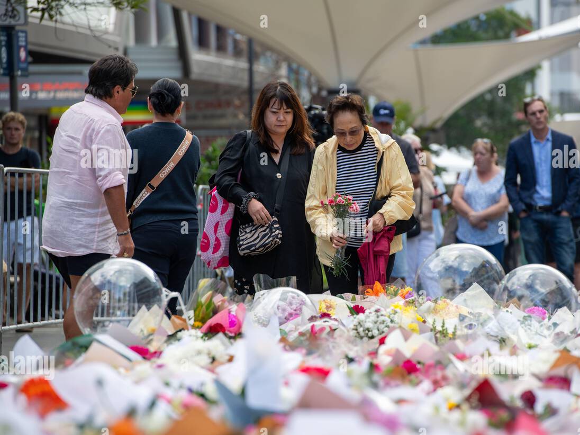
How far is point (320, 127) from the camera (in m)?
7.84
